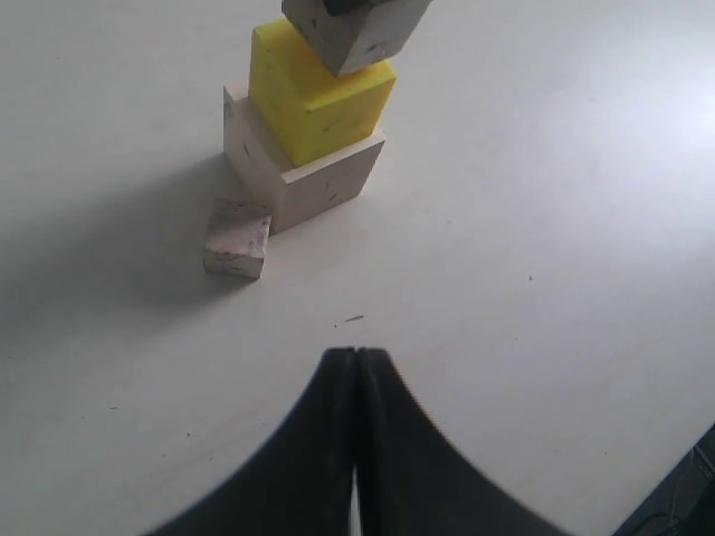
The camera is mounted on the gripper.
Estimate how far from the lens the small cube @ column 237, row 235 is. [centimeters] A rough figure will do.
around 36cm
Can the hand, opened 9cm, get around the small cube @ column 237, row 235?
yes
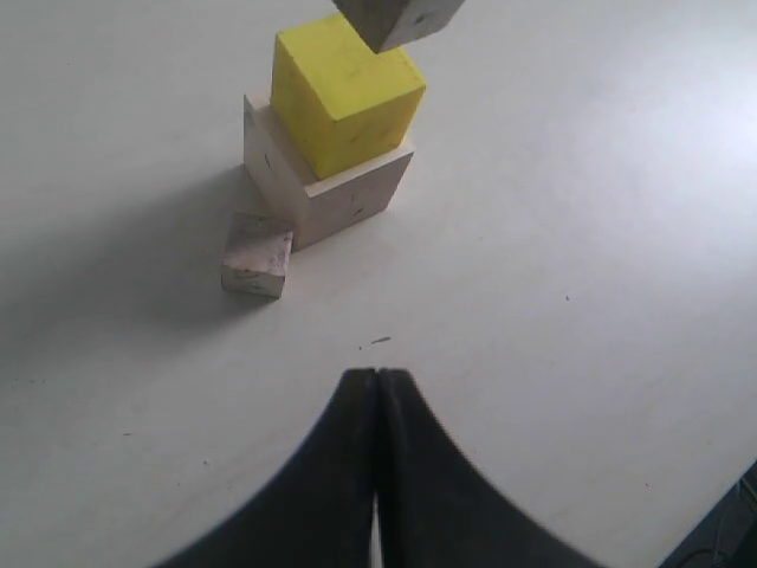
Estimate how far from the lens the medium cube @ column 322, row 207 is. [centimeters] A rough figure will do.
around 36cm
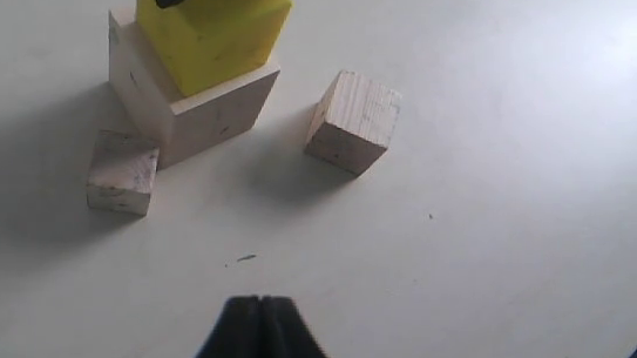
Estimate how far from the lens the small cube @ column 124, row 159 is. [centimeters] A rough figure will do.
around 36cm
